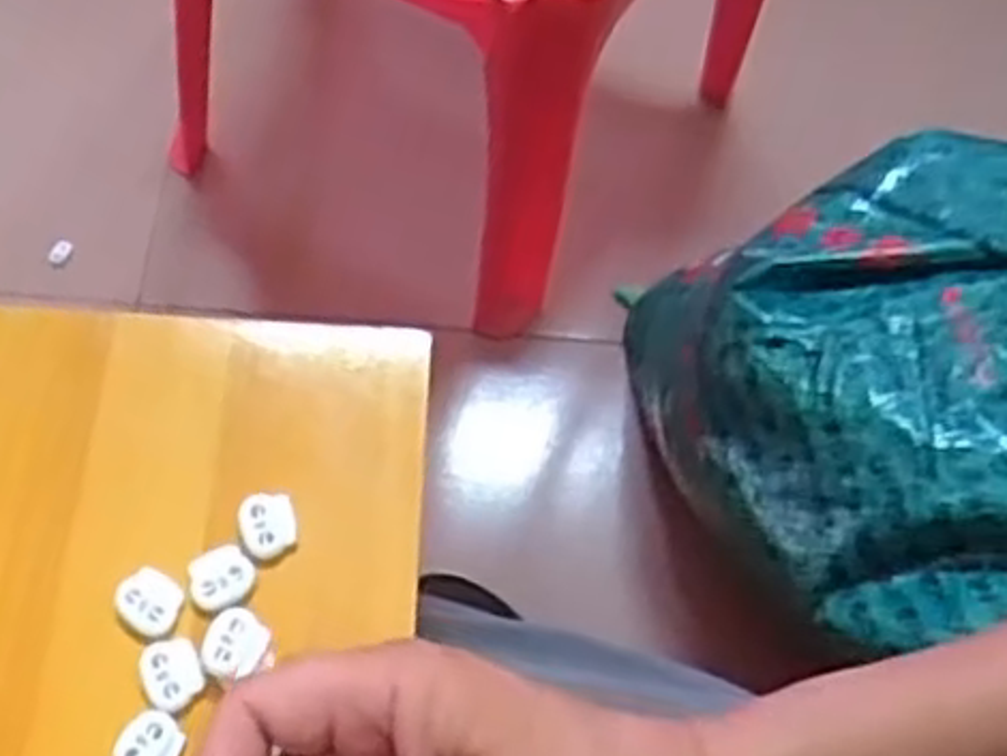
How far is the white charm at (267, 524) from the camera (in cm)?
43.4
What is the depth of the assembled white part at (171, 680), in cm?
41.0
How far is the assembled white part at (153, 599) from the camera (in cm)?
42.4
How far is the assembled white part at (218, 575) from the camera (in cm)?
42.5
